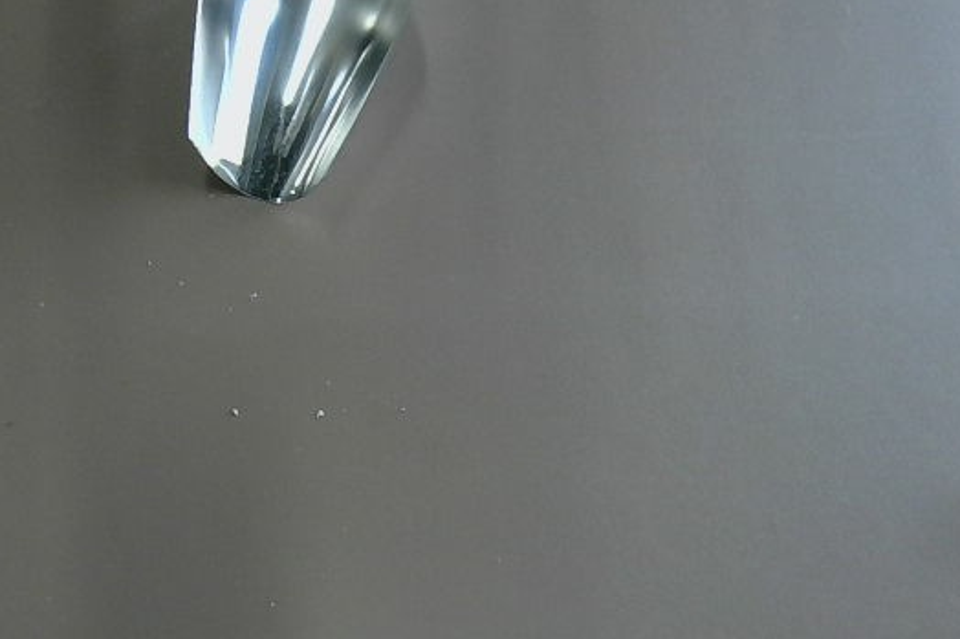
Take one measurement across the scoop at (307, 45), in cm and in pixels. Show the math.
Actual span: about 8.9 cm
Opposite edges: (193, 28), (387, 57)
Span in the image = sqrt((387 - 193)^2 + (57 - 28)^2) = 196 px
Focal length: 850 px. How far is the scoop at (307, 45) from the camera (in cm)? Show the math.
Depth = focal length * actual span / span in the image = 850 * 8.9 / 196 = 38.6 cm
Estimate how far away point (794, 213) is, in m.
0.394
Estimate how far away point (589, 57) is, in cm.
40.9
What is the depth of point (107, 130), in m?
0.414
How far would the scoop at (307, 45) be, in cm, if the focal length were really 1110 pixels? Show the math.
Depth = focal length * actual span / span in the image = 1110 * 8.9 / 196 = 50.4 cm
